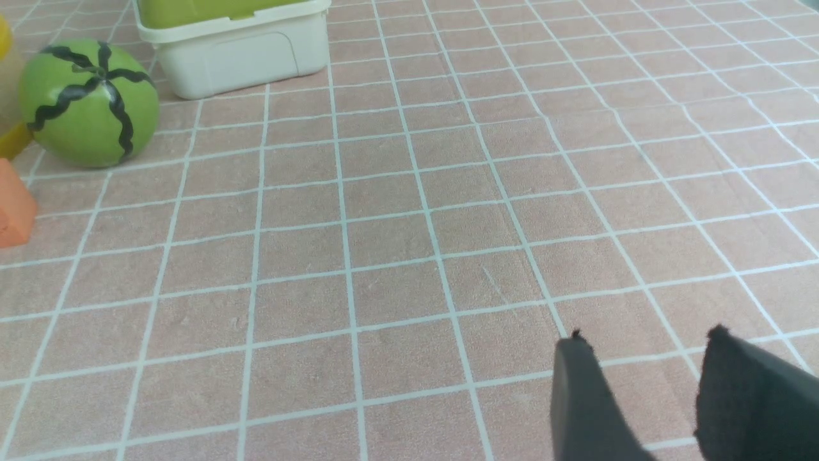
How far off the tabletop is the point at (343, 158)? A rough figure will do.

Approx. 0 in.

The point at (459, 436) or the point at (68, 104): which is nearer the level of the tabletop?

The point at (459, 436).

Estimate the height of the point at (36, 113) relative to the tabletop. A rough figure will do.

Approx. 2 in.

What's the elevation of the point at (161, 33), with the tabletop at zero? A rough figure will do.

Approx. 2 in.

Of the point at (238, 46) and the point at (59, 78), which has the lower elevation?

The point at (238, 46).

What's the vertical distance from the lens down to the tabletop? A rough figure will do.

Approx. 8 in.

